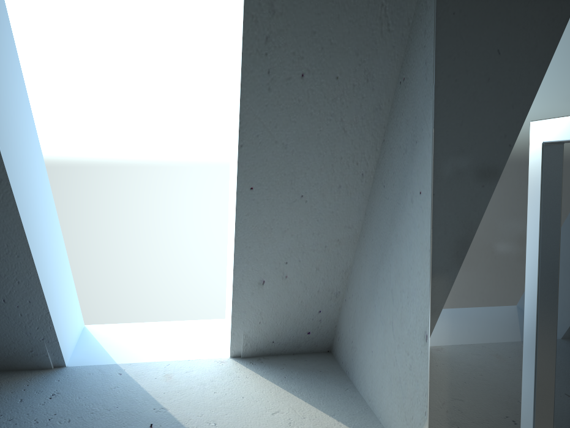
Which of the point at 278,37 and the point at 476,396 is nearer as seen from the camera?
the point at 476,396

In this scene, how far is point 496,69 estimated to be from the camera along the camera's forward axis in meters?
1.02

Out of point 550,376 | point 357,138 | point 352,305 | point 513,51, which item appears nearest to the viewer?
point 550,376

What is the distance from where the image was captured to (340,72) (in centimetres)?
148

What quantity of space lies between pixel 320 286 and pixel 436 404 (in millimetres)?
819

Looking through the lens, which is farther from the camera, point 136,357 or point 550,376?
point 136,357

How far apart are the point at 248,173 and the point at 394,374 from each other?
737mm

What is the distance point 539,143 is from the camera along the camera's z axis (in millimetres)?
685

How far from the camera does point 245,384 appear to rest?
2021 mm

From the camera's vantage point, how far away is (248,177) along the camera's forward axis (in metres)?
1.68

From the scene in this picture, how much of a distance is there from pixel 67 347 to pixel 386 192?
147cm

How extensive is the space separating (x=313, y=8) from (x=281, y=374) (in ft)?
4.50

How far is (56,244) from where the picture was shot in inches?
81.9

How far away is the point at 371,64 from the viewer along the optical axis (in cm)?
148

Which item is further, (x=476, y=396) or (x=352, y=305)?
(x=352, y=305)

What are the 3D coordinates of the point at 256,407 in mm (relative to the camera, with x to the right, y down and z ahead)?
(-97, 649, 1830)

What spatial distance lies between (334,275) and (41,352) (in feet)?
3.88

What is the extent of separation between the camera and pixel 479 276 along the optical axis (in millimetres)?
1096

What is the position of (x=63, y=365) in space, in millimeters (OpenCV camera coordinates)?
(-898, 614, 2201)

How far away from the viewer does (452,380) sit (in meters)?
1.22

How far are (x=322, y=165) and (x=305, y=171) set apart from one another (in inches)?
2.2

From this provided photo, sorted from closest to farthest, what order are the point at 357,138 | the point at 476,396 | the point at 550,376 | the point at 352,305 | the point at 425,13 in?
the point at 550,376, the point at 476,396, the point at 425,13, the point at 357,138, the point at 352,305

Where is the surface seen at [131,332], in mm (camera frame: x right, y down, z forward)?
(-705, 546, 2502)
